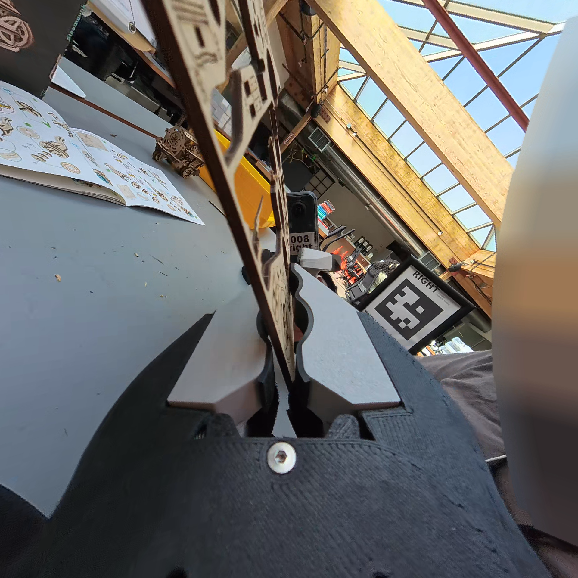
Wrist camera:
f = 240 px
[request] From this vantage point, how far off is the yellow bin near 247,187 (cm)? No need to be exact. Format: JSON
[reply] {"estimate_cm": 61}
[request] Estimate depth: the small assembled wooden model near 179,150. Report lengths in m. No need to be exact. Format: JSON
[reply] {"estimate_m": 0.47}
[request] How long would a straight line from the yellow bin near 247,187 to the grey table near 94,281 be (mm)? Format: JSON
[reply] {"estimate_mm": 486}
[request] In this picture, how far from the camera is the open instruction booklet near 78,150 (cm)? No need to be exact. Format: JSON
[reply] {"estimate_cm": 26}
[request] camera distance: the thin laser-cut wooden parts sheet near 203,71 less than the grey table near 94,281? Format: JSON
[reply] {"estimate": true}
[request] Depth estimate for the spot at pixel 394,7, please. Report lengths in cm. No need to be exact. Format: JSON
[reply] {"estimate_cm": 488}
